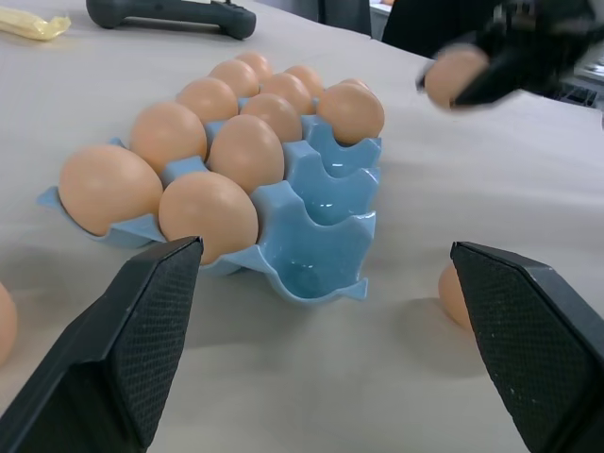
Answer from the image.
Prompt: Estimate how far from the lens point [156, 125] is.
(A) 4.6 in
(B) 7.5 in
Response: B

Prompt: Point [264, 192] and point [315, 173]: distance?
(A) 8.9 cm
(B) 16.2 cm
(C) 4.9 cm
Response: C

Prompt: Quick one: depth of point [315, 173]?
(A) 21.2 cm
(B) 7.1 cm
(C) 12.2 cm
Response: A

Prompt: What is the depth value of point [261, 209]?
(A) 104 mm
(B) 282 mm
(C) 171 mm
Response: C

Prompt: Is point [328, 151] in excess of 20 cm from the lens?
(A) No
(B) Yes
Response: B

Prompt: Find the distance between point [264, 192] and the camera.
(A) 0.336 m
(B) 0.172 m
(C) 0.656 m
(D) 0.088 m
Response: B

